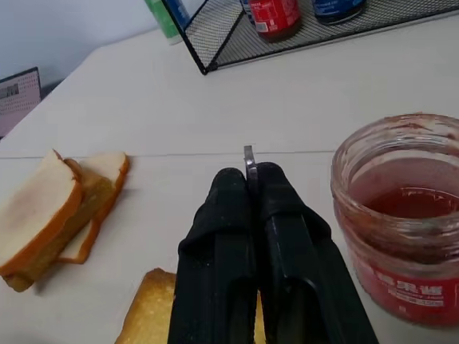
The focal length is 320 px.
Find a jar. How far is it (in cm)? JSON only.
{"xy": [422, 266], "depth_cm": 11.0}
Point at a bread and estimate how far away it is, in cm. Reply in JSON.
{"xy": [148, 318], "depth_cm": 18.4}
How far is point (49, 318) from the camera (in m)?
0.246
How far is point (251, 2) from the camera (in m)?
0.375
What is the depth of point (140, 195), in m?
0.304
